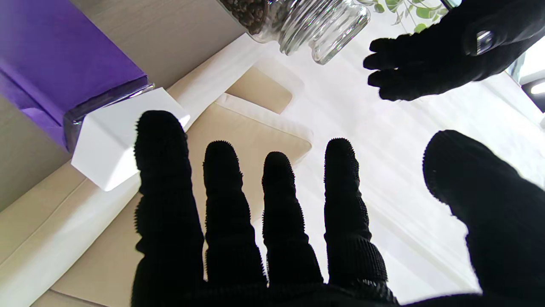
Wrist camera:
**What's the distance from my viewpoint to pixel (x=320, y=201)?**
~46.8 cm

**between pixel (x=29, y=100) and pixel (x=262, y=91) which is further from camera**
pixel (x=262, y=91)

**Estimate how far pixel (x=239, y=130) lies from pixel (x=35, y=62) in the physical scene.**
~34.1 cm

**Depth-wise, which is further back, pixel (x=239, y=130) or pixel (x=67, y=126)?**
pixel (x=239, y=130)

**Checking: how far is pixel (x=35, y=62) from my camera right now?**
~13.0 cm

**Checking: how far is pixel (x=262, y=91) from pixel (x=320, y=201)?**
~26.2 cm

